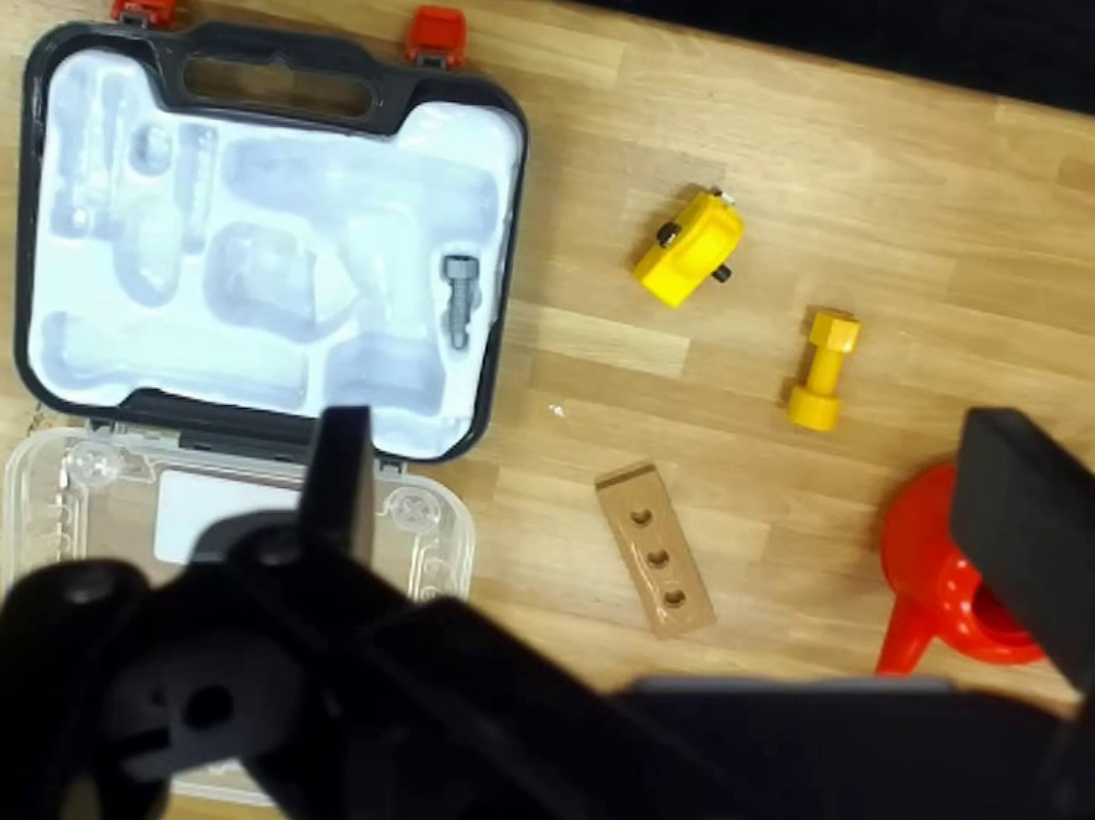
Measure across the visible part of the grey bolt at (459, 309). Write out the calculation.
Actual size ≈ 5.5 cm
Edges: (459, 256), (459, 350)
Apparent size = 350 − 256 = 94 px
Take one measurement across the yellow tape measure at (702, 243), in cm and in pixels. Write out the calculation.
Actual size ≈ 6.6 cm
Edges: (650, 293), (737, 211)
Apparent size = √((737 − 650)² + (293 − 211)²) = 120 px
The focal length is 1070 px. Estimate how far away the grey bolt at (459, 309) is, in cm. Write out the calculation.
Distance = focal length × actual size ÷ apparent size = 1070 × 5.5 ÷ 94 = 62.6 cm
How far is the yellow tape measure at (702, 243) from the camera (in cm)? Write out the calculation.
Distance = focal length × actual size ÷ apparent size = 1070 × 6.6 ÷ 120 = 58.9 cm
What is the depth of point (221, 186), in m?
0.592
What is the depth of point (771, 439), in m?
0.666
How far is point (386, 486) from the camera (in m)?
0.691
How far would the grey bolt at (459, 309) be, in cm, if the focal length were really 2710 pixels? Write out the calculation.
Distance = focal length × actual size ÷ apparent size = 2710 × 5.5 ÷ 94 = 158.6 cm
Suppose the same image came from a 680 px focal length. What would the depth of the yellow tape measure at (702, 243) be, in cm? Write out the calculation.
Distance = focal length × actual size ÷ apparent size = 680 × 6.6 ÷ 120 = 37.4 cm
